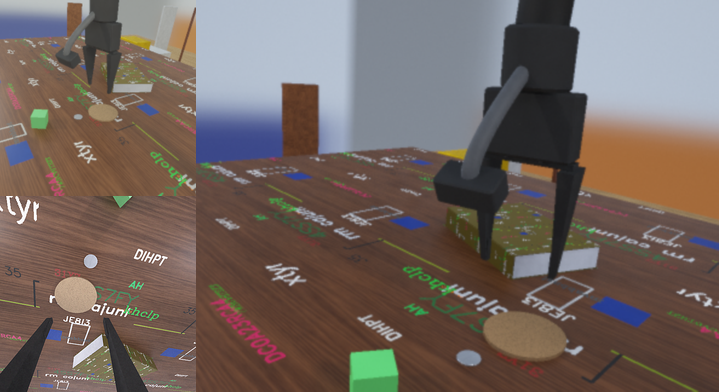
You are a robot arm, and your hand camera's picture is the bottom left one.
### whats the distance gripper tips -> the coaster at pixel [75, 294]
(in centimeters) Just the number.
7.8

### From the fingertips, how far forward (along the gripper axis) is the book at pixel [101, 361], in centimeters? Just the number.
5.1

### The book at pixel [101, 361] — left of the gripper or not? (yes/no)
no

